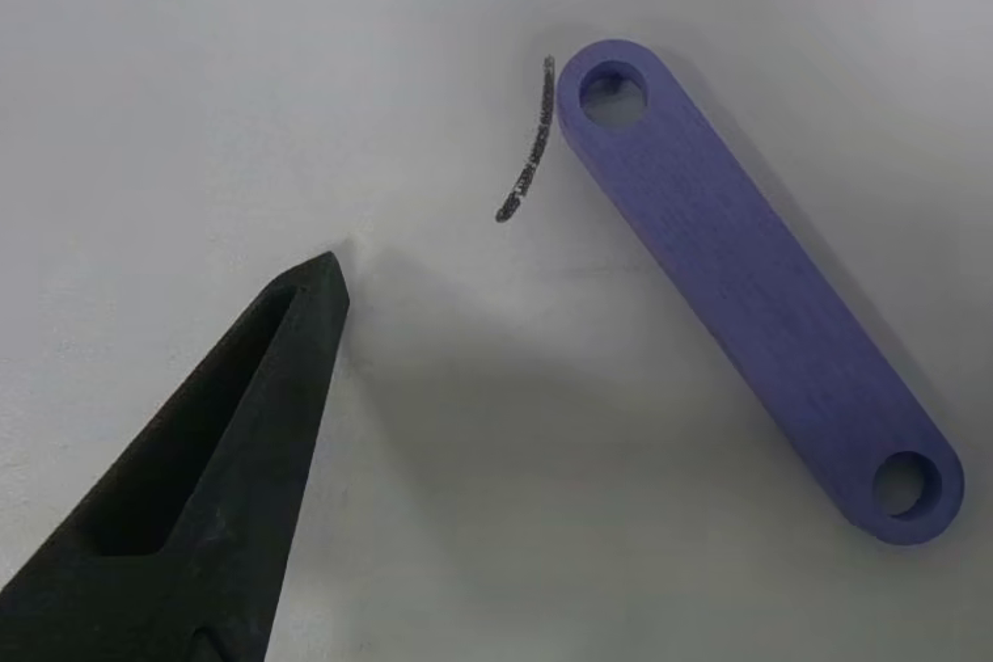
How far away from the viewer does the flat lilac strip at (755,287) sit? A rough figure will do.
About 12 centimetres from the camera.
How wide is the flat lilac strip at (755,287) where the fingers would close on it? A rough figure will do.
It's about 2 centimetres across.
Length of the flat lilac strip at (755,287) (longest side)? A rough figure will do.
9 centimetres end to end.
